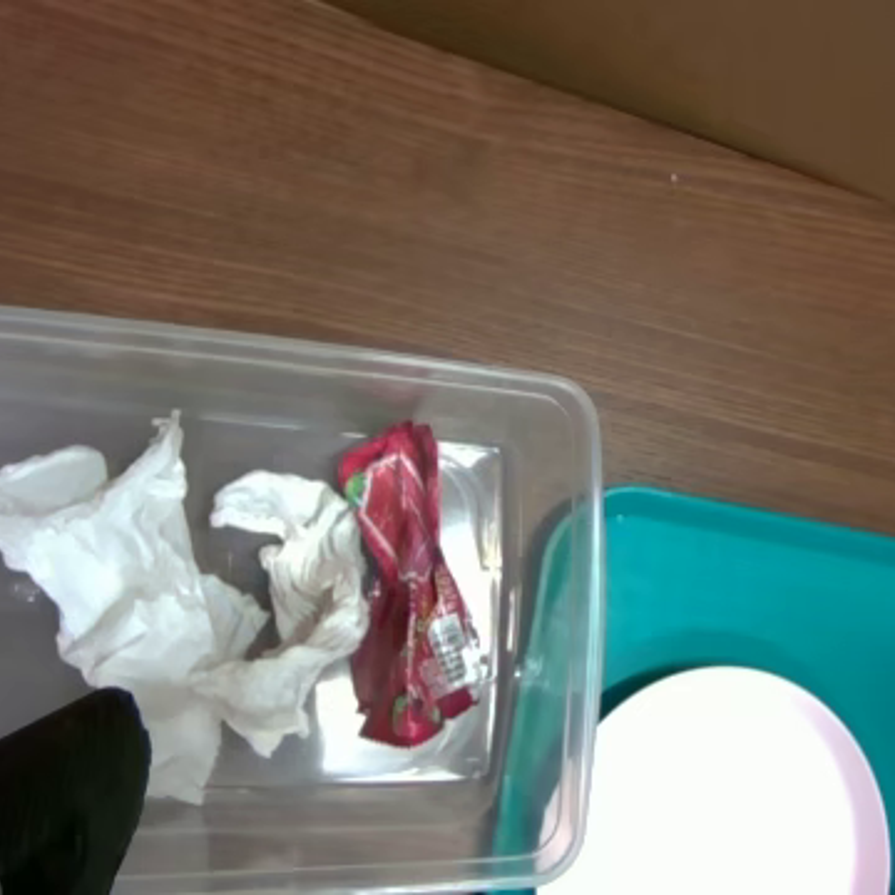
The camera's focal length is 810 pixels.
### In this wrist-cam shot, is the red wrapper at (418, 657) on the left or the right side of the fingers?
Left.

### how far do the fingers have to go forward to get to the red wrapper at (418, 657)
(Unit: millimeters) A rough figure will do.
199 millimeters.

